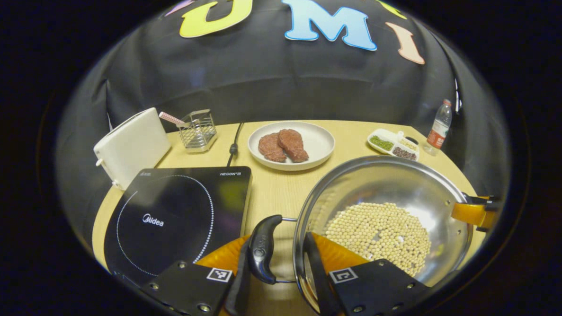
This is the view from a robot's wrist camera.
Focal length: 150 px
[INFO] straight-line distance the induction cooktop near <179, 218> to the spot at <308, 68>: 57.9 cm.
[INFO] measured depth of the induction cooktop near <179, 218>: 15.7 cm.
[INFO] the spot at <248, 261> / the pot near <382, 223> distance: 20.6 cm.
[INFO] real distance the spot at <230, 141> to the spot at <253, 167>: 16.7 cm.
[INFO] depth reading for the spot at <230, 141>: 44.7 cm.
